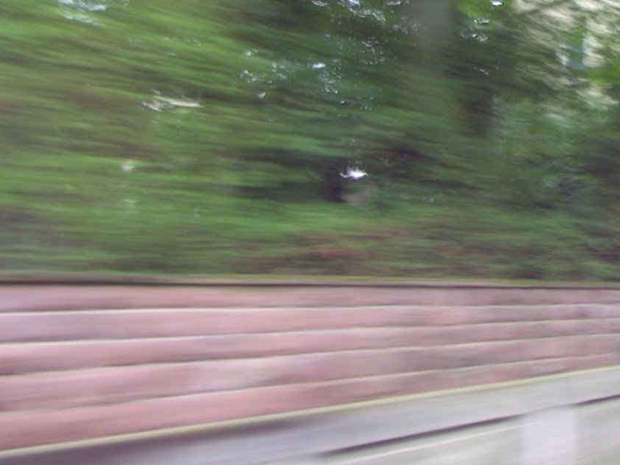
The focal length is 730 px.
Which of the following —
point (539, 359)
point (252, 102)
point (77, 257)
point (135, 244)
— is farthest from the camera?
point (539, 359)

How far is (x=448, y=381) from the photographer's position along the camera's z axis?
666cm

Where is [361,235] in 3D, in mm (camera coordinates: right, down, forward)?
(478, 34, 6734)

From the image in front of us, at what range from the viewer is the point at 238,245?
616cm

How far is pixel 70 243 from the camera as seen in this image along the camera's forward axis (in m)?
5.30

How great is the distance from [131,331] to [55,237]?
872 millimetres

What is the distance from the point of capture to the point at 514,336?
24.0 ft

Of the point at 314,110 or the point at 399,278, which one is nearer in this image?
the point at 399,278

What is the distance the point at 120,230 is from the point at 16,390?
139 cm

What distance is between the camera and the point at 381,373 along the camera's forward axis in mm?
6118

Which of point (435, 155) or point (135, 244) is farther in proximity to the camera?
point (435, 155)

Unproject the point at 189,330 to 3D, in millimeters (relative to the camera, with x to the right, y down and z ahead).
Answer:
(-814, 652, 5145)

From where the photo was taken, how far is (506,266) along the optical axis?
8.63 m

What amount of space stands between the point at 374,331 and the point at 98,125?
2628 mm

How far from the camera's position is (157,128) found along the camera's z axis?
6419 millimetres

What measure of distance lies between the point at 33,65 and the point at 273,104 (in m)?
2.37

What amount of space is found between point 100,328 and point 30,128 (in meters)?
1.58

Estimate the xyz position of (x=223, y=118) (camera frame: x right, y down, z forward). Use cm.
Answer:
(-68, -88, 613)

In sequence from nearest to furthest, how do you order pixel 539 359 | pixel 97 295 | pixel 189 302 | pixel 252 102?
pixel 97 295
pixel 189 302
pixel 252 102
pixel 539 359

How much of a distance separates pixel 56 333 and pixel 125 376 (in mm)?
486

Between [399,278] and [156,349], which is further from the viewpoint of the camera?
[399,278]

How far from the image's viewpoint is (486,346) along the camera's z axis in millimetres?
6963

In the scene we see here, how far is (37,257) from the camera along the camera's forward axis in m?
5.25
